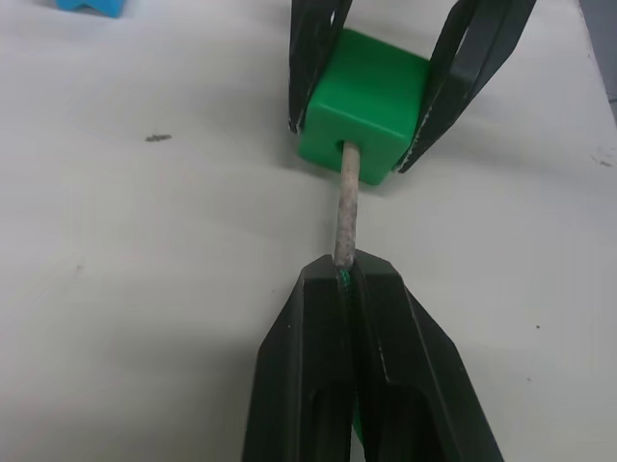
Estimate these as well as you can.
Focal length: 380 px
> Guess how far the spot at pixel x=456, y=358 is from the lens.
2.5 inches, roughly.
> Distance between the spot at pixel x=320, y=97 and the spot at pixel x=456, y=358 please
About 2.6 inches, straight-line.
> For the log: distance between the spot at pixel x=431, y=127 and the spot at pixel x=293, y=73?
Looks like 1.5 inches.
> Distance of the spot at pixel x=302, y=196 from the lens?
I'd say 4.5 inches.
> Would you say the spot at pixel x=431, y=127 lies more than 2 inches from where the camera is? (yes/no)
Yes
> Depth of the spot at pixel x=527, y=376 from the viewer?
3.8 inches or so.
